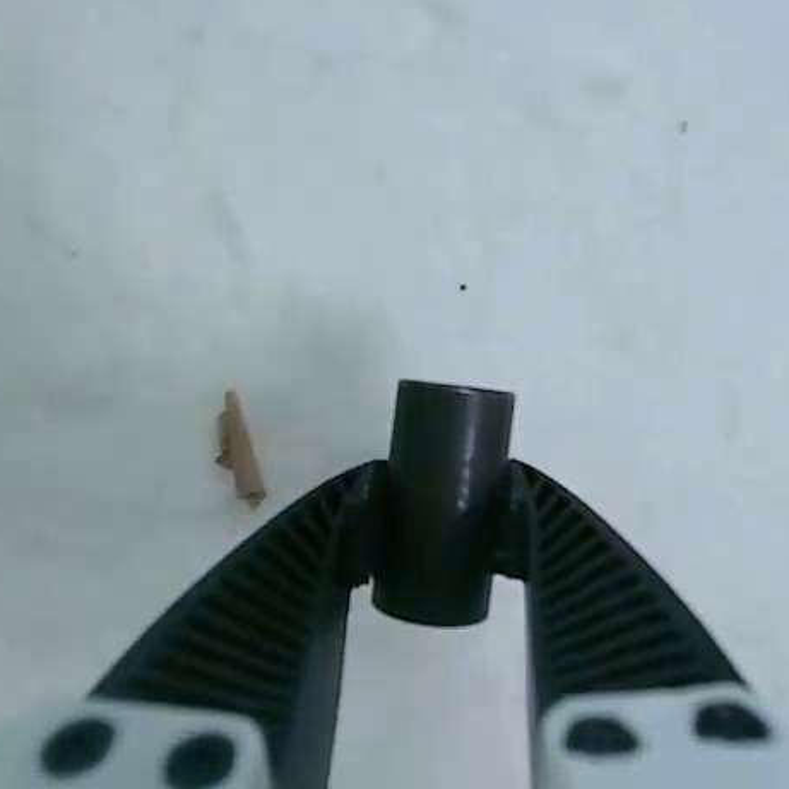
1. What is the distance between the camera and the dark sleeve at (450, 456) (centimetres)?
11.5 cm
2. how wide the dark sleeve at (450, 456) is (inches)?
0.7 in
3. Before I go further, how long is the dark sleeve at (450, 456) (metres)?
0.037 m
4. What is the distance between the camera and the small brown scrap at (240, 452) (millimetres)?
146 mm
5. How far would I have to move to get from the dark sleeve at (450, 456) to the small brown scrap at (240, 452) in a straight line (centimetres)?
5.1 cm
